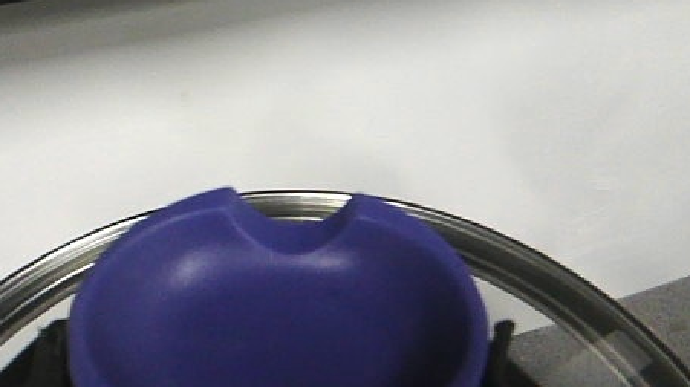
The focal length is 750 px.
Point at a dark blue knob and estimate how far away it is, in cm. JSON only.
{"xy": [263, 360], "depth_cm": 10.2}
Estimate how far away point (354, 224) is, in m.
0.112
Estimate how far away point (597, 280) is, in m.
0.541
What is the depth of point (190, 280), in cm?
11.0
